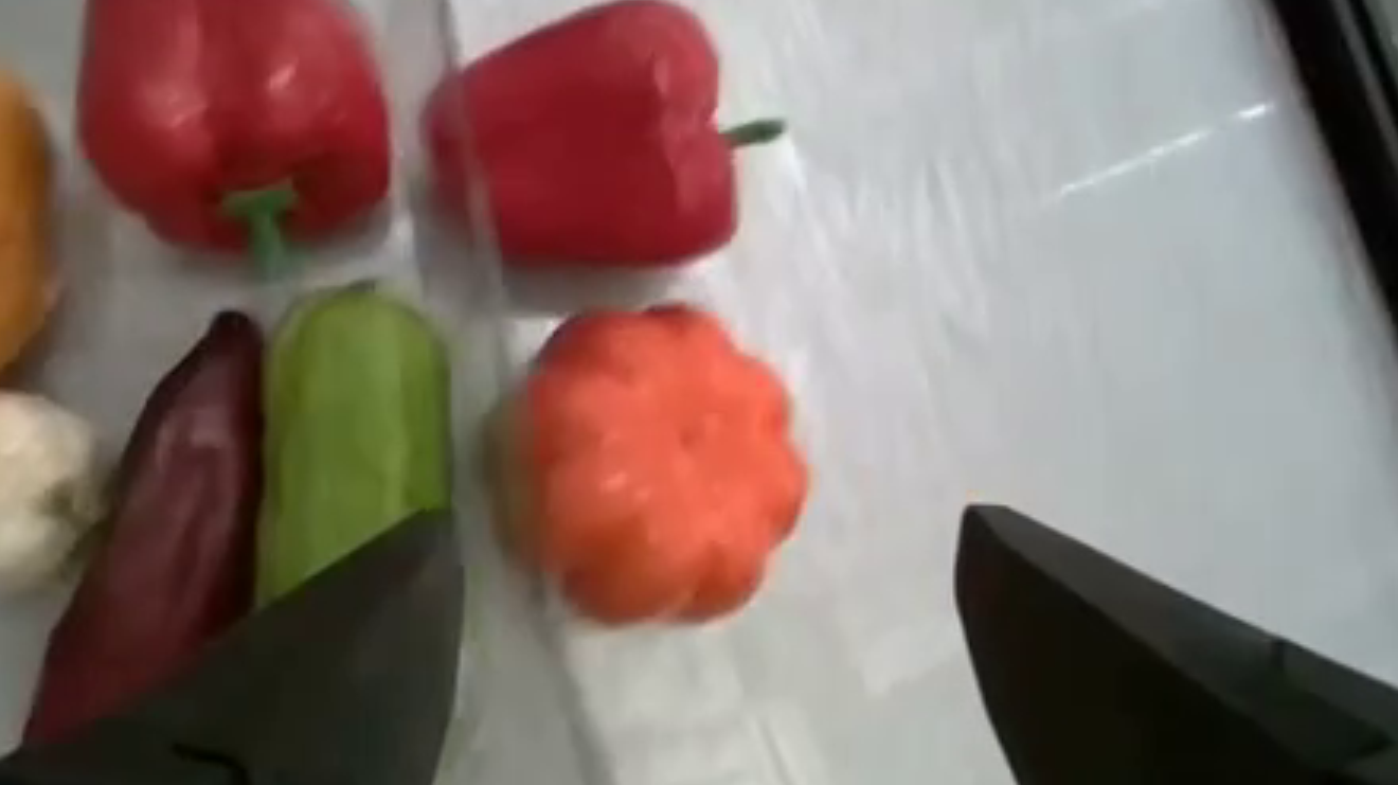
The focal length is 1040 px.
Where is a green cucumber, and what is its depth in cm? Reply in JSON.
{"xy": [351, 424], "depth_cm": 23.9}
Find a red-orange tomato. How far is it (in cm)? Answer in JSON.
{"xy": [652, 465], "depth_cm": 23.2}
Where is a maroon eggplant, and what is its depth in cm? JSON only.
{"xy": [160, 541], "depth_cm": 23.4}
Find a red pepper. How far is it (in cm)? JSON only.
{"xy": [223, 74], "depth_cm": 22.3}
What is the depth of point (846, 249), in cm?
32.2
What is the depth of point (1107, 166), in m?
0.34
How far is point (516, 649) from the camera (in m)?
0.29
